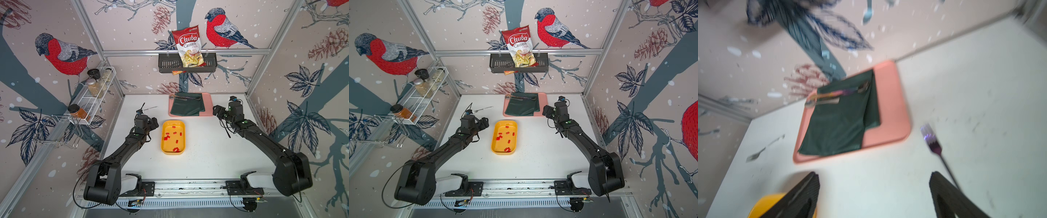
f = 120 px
How far are the fingers' ends from the dark fork located at [934, 145]? Tell me briefly.
Around 21.6 cm, I'd say.
